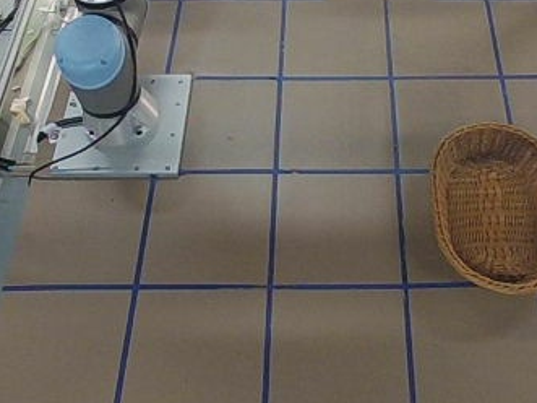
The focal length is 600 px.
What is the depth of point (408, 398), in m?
0.97
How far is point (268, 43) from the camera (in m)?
1.35
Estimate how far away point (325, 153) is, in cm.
120.5
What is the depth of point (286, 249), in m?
1.10
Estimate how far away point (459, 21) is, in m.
1.38
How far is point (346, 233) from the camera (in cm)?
111.8
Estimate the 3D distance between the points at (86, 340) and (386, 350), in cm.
51.3
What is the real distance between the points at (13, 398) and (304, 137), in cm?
69.6
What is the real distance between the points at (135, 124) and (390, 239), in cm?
54.2
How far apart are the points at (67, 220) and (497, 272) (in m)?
0.81
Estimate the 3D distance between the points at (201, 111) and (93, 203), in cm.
29.1
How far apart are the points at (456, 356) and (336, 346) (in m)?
0.20
